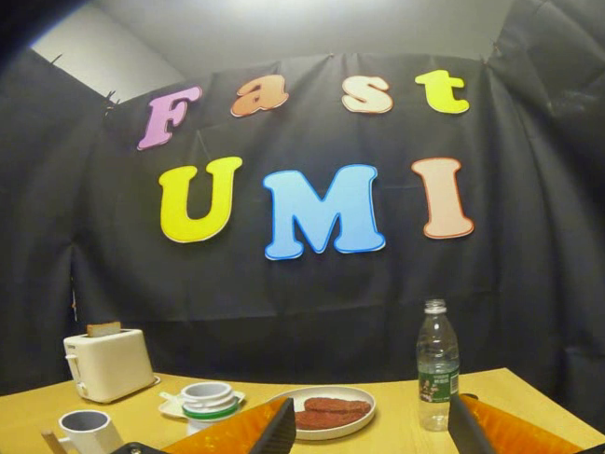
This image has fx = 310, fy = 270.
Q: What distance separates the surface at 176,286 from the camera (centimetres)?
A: 97.8 centimetres
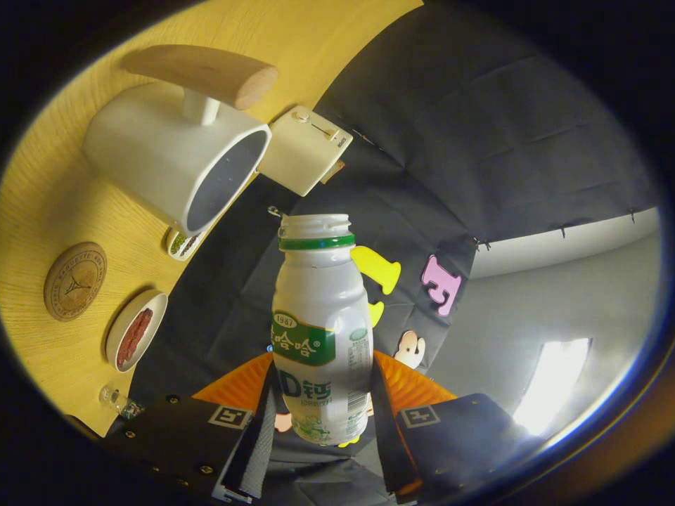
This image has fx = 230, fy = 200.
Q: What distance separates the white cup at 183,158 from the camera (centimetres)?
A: 7.5 centimetres
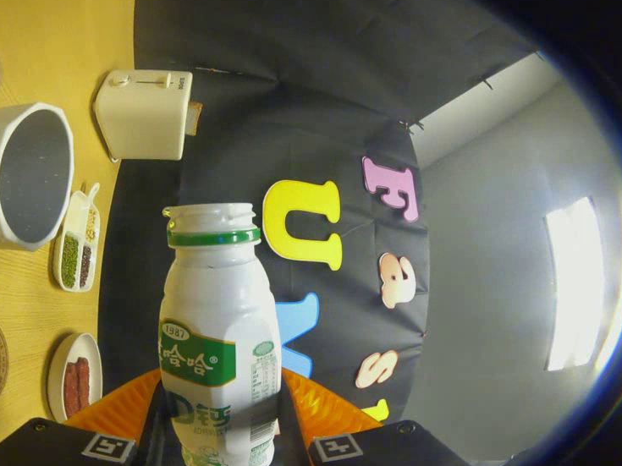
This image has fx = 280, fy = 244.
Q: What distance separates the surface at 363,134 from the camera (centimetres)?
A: 141.2 centimetres
